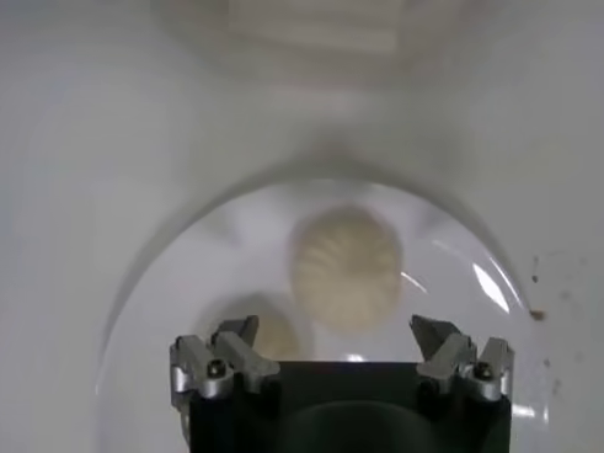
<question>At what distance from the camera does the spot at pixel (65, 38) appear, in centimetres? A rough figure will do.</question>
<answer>31 cm</answer>
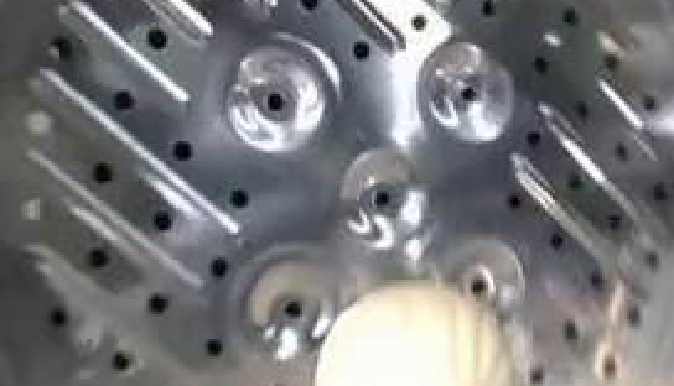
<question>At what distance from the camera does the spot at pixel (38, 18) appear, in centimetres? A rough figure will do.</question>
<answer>26 cm</answer>
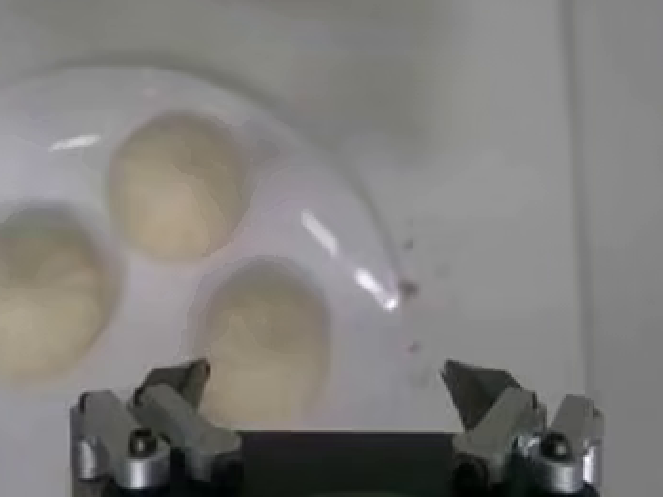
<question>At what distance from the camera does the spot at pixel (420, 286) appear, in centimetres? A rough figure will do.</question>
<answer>42 cm</answer>
